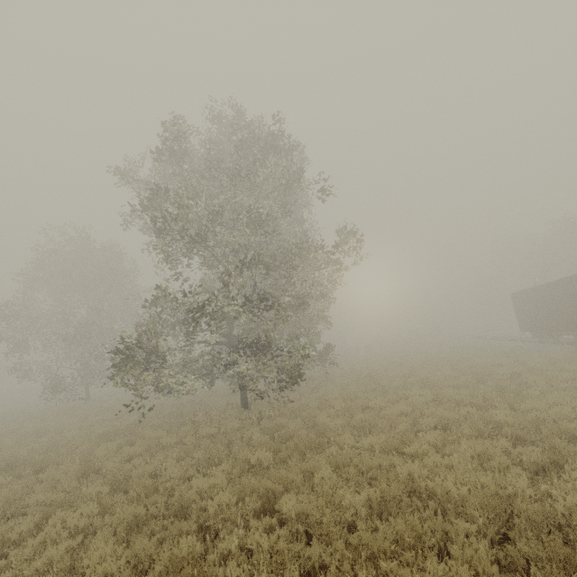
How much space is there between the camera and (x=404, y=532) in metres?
4.41

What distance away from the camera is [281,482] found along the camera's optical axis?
6.40m

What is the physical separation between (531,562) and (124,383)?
11.9 meters

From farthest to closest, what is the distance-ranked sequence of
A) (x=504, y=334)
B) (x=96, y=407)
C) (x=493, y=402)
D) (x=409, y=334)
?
(x=409, y=334) → (x=504, y=334) → (x=96, y=407) → (x=493, y=402)

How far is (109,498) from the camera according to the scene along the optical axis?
24.4 feet

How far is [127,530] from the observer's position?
5.47 metres

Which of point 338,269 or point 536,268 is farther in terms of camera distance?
point 536,268

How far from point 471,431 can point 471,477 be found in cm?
281

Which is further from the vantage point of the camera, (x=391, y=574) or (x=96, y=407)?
(x=96, y=407)

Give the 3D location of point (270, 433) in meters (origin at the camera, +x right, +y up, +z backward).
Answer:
(-0.67, -5.22, -10.41)

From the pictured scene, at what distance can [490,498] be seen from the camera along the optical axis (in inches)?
186

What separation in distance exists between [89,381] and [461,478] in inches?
1070

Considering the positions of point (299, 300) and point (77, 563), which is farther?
point (299, 300)

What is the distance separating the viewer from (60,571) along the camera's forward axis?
15.0ft

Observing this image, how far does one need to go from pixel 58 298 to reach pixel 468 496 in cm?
3361

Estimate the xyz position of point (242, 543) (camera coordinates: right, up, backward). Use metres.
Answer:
(-0.80, -4.37, -4.95)

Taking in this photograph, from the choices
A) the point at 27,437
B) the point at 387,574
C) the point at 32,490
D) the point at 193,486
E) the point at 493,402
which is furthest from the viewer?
the point at 27,437

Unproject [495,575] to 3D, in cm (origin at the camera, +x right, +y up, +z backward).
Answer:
(235, -326, -327)

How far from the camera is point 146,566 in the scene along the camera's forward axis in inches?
176

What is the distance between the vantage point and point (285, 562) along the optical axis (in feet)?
14.0

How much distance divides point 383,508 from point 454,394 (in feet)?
27.1

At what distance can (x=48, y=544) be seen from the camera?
17.2ft
